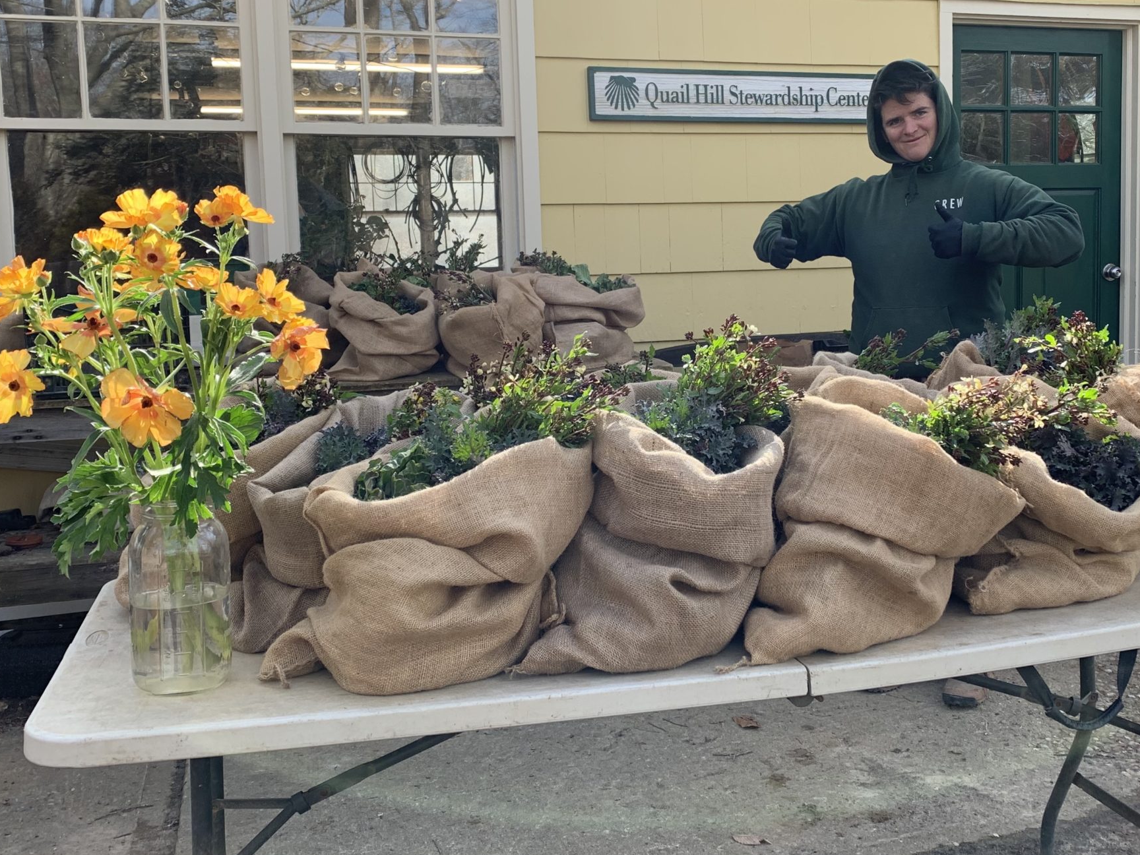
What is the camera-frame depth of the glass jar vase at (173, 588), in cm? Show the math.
Edges: (169, 504), (172, 694)
Physical size across the view: about 28.0 cm
Size in pixels = sqrt((172 - 169)^2 + (694 - 504)^2) = 190 px
Focal length: about 1190 px
Depth = focal length * physical size / size in pixels = 1190 * 28.0 / 190 = 175.4 cm
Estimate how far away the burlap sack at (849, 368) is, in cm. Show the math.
Edges: (811, 383), (938, 390)
Physical size across the view: about 28.7 cm
Size in pixels = sqrt((938 - 811)^2 + (390 - 383)^2) = 127 px
Depth = focal length * physical size / size in pixels = 1190 * 28.7 / 127 = 268.9 cm
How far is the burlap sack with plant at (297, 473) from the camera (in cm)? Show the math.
Edges: (362, 397), (281, 582)
Physical size across the view: about 32.1 cm
Size in pixels = sqrt((362 - 281)^2 + (582 - 397)^2) = 202 px
Depth = focal length * physical size / size in pixels = 1190 * 32.1 / 202 = 189.1 cm
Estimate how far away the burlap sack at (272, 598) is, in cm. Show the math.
Edges: (233, 647), (326, 589)
Physical size across the view: about 18.0 cm
Size in pixels = sqrt((326 - 233)^2 + (647 - 589)^2) = 110 px
Depth = focal length * physical size / size in pixels = 1190 * 18.0 / 110 = 194.7 cm
